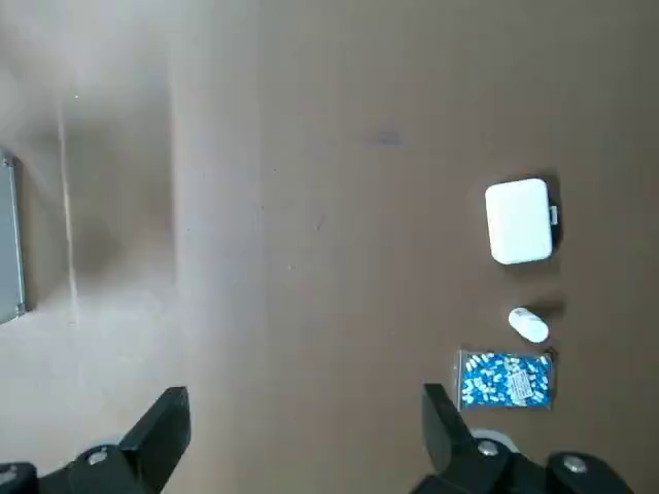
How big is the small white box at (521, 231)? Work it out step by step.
Physical size ≈ 10.6 cm
Opposite edges: (515, 181), (526, 261)
Size in pixels = √((526 - 515)² + (261 - 181)²) = 81 px
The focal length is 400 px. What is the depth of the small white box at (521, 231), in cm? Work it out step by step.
Depth = focal length · physical size / size in pixels = 400 · 10.6 / 81 = 52.3 cm
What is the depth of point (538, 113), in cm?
53.2
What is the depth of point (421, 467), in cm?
61.2
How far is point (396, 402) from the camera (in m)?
0.600
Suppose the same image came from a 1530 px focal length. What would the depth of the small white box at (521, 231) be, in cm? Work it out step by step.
Depth = focal length · physical size / size in pixels = 1530 · 10.6 / 81 = 200.2 cm
